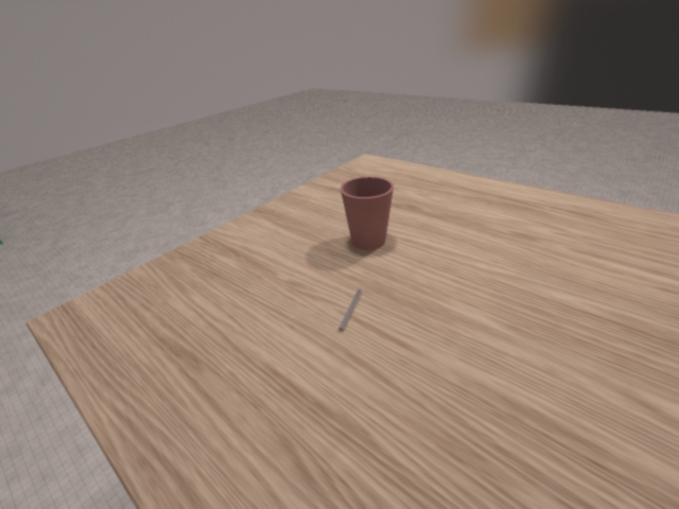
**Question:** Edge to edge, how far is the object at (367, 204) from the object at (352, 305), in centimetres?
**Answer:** Roughly 8 cm

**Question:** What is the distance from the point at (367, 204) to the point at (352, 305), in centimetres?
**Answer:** Roughly 12 cm

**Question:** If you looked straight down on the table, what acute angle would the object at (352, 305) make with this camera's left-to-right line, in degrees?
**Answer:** Roughly 69°

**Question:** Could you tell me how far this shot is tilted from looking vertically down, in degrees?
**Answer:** Roughly 56°

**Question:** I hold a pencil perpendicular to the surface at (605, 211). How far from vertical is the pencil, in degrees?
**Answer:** Roughly 0°

